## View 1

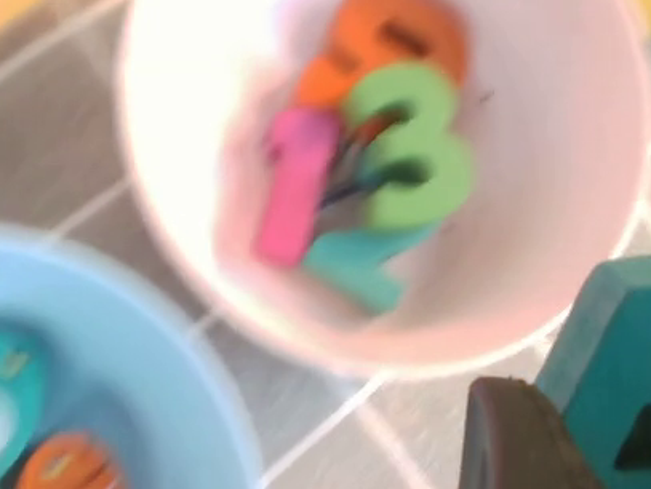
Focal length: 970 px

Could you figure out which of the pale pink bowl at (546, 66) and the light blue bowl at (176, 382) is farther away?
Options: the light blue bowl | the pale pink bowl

the pale pink bowl

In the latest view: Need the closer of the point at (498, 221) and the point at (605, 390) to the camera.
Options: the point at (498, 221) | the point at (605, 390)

the point at (605, 390)

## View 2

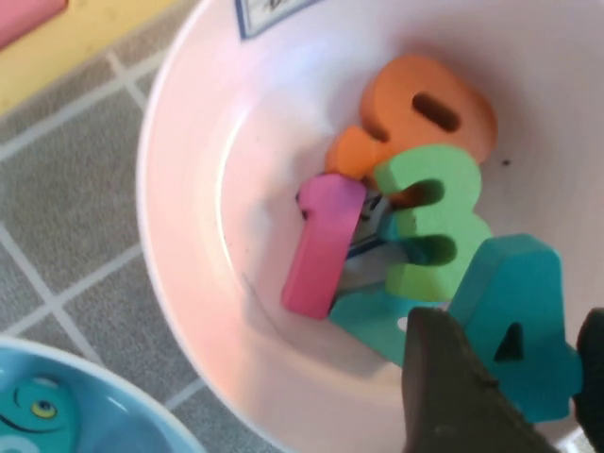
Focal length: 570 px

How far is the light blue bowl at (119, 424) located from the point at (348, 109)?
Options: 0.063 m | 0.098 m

0.098 m

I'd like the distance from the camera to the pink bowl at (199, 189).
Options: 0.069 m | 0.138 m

0.138 m

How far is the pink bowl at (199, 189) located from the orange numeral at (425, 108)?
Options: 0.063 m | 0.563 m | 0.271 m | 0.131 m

0.063 m

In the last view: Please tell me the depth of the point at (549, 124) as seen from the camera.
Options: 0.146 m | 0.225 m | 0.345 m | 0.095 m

0.146 m

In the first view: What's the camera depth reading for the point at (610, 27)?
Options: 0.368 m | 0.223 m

0.223 m

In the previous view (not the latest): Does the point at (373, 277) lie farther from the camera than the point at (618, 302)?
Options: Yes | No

Yes

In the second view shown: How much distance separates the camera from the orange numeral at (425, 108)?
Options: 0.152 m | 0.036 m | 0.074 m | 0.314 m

0.152 m

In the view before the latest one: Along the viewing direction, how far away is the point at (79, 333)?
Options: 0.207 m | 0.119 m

0.207 m

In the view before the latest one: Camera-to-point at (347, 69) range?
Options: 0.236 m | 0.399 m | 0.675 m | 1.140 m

0.236 m

